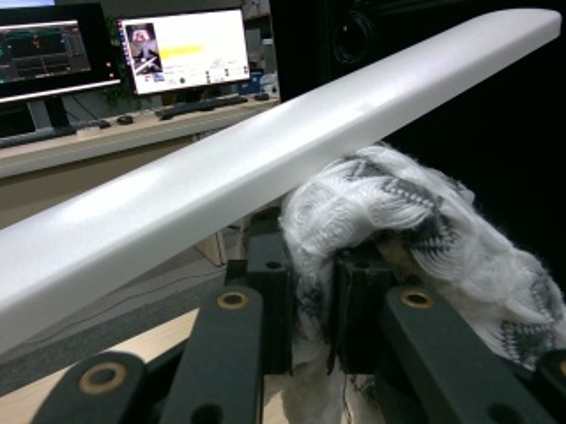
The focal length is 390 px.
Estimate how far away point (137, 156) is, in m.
1.564
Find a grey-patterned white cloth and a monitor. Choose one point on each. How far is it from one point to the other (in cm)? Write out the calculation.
Grey-patterned white cloth: at (375, 195), depth: about 8.2 cm
Monitor: at (183, 48), depth: about 186.4 cm
Difference across the image: about 91.5 cm
Depth difference = 186.4 - 8.2 = 178.2 cm
Straight-line distance = sqrt(difference across the image^2 + depth difference^2) = sqrt(91.5^2 + 178.2^2) = 200.3 cm
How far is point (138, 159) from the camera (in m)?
1.573
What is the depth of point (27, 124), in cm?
177.8
